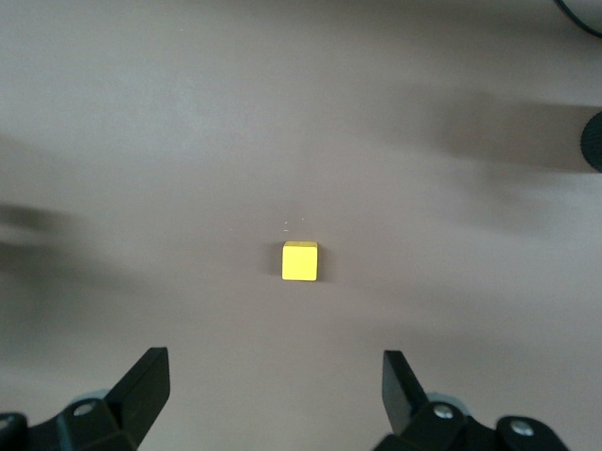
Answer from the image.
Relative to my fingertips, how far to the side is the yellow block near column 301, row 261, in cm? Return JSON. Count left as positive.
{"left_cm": -1.2}
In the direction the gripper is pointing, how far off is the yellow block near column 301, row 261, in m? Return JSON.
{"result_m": 0.361}
